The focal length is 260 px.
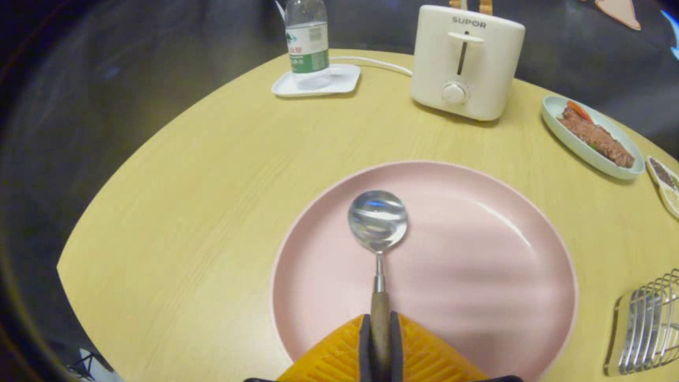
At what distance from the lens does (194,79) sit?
656mm

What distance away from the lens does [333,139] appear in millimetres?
305

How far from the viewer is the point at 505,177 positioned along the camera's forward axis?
0.235 metres

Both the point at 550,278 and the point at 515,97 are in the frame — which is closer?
the point at 550,278

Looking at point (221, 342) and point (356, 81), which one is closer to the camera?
point (221, 342)

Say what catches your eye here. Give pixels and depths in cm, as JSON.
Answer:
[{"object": "table", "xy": [189, 191], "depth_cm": 27.7}, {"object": "toaster", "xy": [467, 62], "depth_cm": 24.0}, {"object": "pink plate", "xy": [474, 238], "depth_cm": 18.5}, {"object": "bottle", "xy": [307, 29], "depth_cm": 31.4}]

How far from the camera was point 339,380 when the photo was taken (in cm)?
7.2

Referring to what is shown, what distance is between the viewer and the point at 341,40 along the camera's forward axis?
2.083ft

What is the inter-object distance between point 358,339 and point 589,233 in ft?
0.844

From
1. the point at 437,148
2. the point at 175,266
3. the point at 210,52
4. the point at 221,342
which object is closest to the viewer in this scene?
the point at 221,342

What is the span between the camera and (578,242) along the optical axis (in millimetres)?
167

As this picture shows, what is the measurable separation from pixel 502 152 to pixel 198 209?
35.4 cm

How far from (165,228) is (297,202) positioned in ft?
0.534

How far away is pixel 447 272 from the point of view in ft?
0.559

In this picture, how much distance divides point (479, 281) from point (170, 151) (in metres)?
0.451

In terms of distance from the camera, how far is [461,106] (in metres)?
0.290

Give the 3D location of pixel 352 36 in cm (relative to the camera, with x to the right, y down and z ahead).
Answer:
(1.2, -50.4, 61.1)

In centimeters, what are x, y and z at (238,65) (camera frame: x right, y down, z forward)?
(-34.4, -47.0, 70.2)
